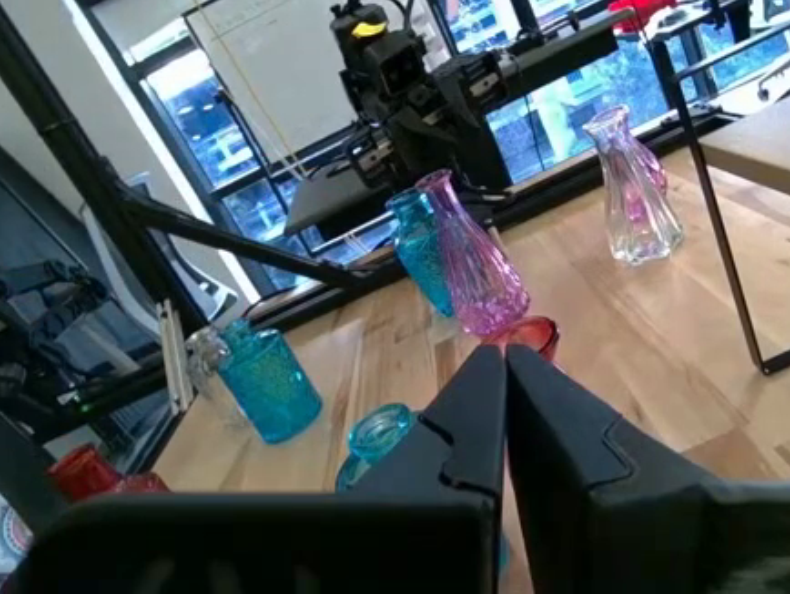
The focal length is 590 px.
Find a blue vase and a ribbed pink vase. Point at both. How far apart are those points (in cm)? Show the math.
Blue vase: pixel (419, 241), depth ~ 56.1 cm
Ribbed pink vase: pixel (492, 299), depth ~ 53.3 cm
Difference in the image plane ~ 8.6 cm
Depth difference = 56.1 - 53.3 = 2.8 cm
Distance = sqrt(difference in the image plane**2 + depth difference**2) = sqrt(8.6**2 + 2.8**2) = 9.0 cm
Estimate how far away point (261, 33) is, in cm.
313.2
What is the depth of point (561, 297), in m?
0.54
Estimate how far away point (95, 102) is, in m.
3.30
